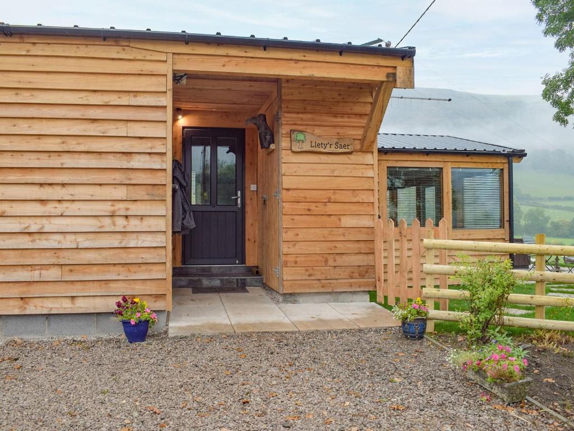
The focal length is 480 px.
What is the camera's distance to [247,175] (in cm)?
834

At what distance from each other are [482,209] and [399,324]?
5050mm

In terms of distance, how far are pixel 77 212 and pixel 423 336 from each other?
3.95 metres

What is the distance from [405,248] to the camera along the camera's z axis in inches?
242

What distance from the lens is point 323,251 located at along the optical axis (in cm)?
666

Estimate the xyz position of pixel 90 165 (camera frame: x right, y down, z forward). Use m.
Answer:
(-2.16, -0.55, 5.31)

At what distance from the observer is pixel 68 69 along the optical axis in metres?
5.28

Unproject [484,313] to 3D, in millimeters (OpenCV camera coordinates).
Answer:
(1809, 895, 4422)

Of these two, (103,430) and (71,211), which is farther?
(71,211)

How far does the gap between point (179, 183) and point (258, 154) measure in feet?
5.50

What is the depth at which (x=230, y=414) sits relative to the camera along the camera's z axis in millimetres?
3223

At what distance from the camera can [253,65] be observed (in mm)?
5598

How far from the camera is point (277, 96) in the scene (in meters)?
6.71

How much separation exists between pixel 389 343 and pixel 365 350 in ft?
1.26

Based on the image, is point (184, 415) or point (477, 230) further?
point (477, 230)

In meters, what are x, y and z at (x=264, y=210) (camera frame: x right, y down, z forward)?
(-0.36, -0.09, 7.75)

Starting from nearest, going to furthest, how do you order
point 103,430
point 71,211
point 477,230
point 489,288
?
point 103,430, point 489,288, point 71,211, point 477,230

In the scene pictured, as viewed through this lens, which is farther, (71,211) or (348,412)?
(71,211)

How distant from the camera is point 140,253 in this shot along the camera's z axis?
5355mm

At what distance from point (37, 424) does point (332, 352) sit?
251 centimetres

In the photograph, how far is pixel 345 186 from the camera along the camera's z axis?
6.75 meters

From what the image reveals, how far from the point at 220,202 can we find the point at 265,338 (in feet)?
12.3

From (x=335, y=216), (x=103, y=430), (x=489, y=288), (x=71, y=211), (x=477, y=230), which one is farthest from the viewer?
(x=477, y=230)
